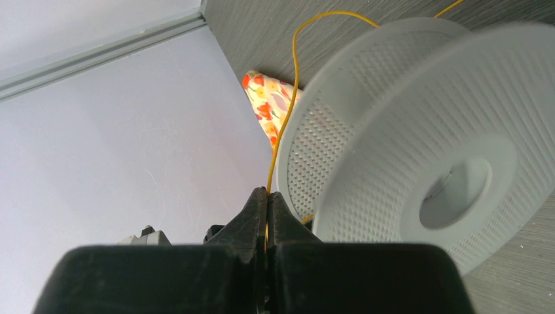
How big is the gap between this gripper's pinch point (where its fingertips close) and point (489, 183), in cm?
12.6

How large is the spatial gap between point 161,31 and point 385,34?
2.298ft

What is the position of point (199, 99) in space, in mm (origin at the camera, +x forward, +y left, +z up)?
(761, 200, 164)

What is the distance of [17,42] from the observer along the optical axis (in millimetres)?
510

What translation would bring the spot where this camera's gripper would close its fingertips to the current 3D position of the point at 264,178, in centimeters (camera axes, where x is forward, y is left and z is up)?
(66.8, 2.6, -3.3)

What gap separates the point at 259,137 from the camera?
817 mm

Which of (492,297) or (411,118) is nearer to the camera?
(411,118)

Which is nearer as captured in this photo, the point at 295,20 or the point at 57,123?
the point at 295,20

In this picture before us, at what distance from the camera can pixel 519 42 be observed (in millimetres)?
116

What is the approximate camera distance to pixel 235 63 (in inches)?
26.43

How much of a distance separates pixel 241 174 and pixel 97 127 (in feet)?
1.226

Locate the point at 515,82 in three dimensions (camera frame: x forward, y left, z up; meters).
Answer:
(0.125, -0.108, 0.035)

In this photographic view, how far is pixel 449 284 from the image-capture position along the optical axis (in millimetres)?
32

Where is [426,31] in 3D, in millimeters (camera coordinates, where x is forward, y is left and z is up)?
(164, -89, 75)

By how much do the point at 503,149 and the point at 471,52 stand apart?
6.5cm

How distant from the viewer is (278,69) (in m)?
0.515

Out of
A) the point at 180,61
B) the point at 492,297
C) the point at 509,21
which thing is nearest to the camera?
the point at 509,21

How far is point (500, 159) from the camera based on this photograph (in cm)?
15.0

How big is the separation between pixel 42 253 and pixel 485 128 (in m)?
0.819

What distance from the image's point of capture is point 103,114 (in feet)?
2.223

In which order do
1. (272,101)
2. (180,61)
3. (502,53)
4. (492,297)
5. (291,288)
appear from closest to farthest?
(291,288) → (502,53) → (492,297) → (272,101) → (180,61)

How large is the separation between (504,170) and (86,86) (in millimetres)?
790

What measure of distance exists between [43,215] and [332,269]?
0.800m

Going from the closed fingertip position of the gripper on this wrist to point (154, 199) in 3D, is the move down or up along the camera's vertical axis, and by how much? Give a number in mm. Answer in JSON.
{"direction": "down", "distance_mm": 81}

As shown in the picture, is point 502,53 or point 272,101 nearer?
point 502,53

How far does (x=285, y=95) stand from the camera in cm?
49.5

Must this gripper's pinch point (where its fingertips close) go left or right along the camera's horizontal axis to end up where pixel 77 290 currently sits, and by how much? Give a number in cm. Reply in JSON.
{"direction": "left", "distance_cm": 1.9}
